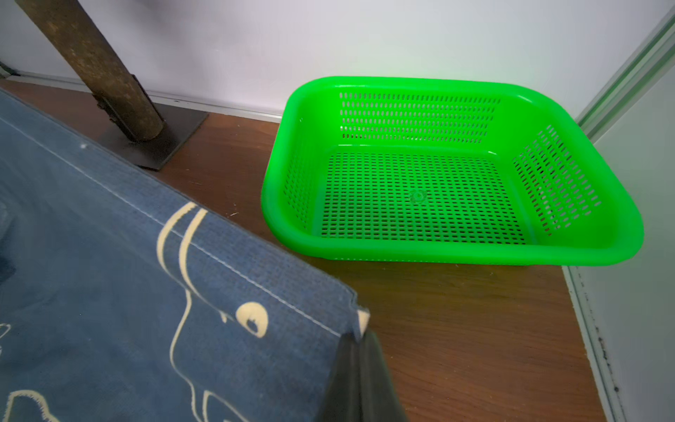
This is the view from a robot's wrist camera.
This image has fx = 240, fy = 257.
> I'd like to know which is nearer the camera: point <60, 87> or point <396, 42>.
point <396, 42>
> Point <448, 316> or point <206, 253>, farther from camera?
point <448, 316>
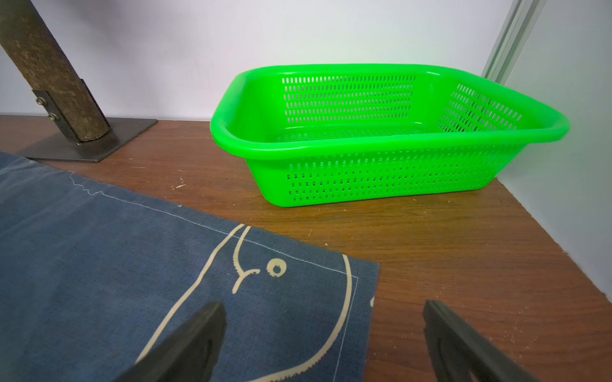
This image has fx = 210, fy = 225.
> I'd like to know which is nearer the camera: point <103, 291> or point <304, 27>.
point <103, 291>
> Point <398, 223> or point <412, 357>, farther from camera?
point <398, 223>
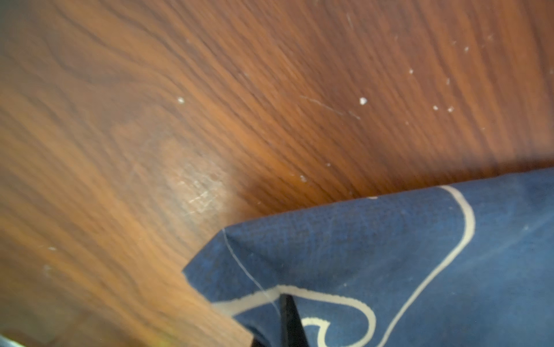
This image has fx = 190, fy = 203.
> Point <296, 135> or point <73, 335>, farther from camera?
point <73, 335>
